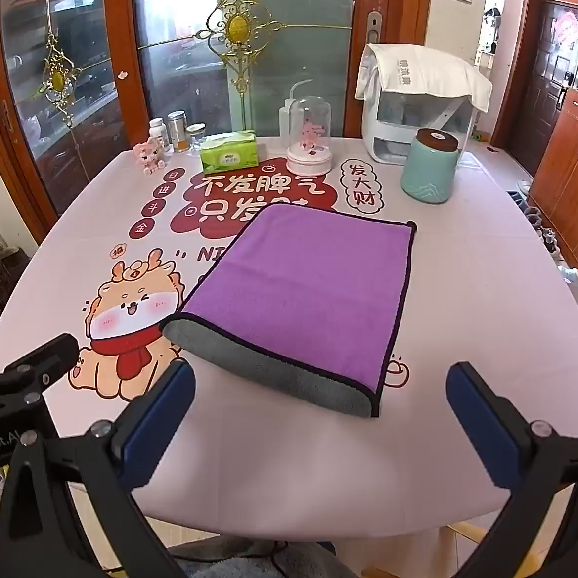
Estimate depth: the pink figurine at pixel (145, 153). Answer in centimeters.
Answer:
62.2 cm
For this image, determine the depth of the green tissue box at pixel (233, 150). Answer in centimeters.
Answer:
62.1 cm
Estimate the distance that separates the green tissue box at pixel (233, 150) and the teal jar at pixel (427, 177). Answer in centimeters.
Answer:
42.5 cm
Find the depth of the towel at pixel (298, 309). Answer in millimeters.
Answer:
410 mm
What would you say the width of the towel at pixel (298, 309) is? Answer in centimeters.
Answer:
29.5 cm
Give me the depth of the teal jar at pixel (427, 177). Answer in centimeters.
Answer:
55.5 cm
